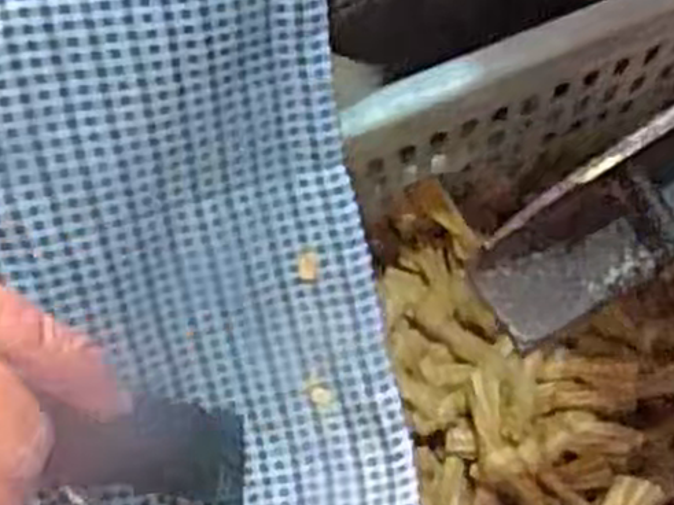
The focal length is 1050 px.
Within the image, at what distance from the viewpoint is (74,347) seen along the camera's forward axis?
276 millimetres

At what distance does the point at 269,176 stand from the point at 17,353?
14.0 cm

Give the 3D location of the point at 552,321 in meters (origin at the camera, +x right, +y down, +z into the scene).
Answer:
(0.055, 0.018, 0.264)

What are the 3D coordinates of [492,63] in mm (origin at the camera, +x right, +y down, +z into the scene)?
(70, -85, 467)

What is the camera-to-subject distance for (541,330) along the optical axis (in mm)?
264

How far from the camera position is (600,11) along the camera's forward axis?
47.4 cm

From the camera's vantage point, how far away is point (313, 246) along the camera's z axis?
392 millimetres

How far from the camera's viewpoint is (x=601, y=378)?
0.545m

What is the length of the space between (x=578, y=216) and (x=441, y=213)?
30.8cm

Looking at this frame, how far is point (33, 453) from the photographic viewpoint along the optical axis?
249 mm

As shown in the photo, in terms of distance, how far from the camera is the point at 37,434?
0.251 metres

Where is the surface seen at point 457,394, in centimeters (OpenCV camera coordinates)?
(6.1, 7.1, 52.7)

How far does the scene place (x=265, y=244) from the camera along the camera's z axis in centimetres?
38.8

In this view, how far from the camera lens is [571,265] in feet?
0.869
